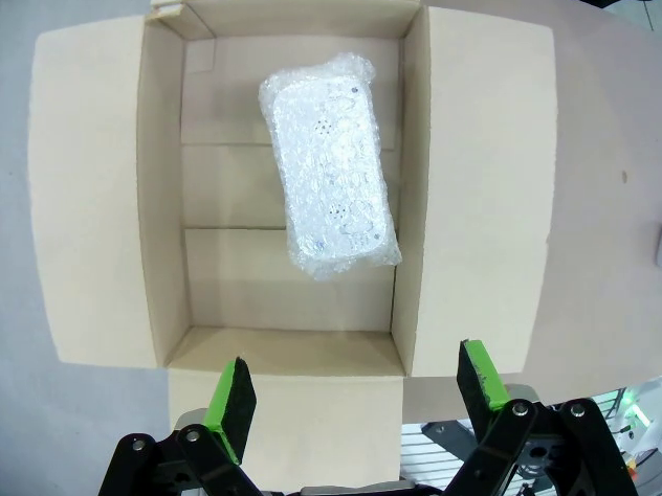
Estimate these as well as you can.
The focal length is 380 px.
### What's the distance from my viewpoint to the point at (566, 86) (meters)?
Approx. 0.383 meters.

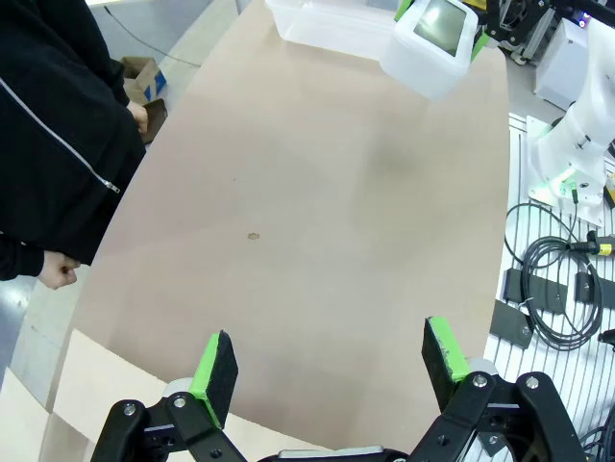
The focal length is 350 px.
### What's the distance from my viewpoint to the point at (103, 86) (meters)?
Approx. 0.532 meters.

